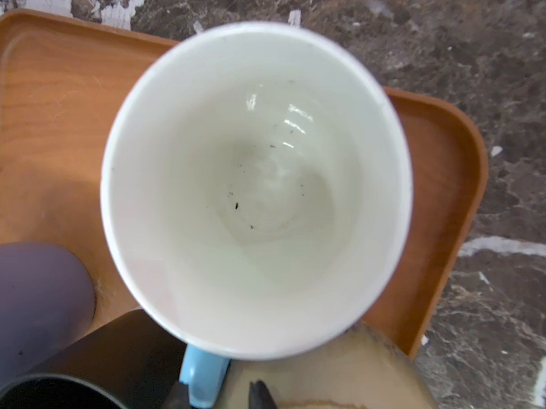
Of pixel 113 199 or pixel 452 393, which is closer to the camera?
pixel 113 199

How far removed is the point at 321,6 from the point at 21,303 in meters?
0.219

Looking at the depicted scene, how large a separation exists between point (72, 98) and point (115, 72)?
35 mm

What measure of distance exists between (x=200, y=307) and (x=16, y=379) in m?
0.074

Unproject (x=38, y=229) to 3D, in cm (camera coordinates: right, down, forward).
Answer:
(-17.2, 1.7, 19.6)

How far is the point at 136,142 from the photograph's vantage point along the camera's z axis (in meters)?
0.087

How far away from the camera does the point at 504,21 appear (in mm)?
175

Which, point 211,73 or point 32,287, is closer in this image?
point 211,73

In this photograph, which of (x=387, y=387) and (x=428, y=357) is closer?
(x=387, y=387)

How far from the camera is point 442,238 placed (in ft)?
0.579

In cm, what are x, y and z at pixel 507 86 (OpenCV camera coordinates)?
(11.2, -5.3, 17.7)

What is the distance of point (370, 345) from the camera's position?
0.417ft

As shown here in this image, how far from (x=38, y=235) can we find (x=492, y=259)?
0.939 feet

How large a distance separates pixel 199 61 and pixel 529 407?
0.776 ft

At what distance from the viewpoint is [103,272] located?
7.67 inches

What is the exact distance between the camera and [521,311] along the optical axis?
0.604 ft

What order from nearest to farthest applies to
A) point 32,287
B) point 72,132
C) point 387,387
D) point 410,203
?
point 410,203 < point 387,387 < point 32,287 < point 72,132

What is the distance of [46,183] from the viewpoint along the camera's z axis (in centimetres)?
19.2

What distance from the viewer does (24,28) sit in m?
0.182

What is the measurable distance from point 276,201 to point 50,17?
174mm

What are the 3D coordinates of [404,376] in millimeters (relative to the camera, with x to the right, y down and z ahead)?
(49, 62, 122)

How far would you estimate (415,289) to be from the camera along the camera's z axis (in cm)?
18.0

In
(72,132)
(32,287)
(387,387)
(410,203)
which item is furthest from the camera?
(72,132)
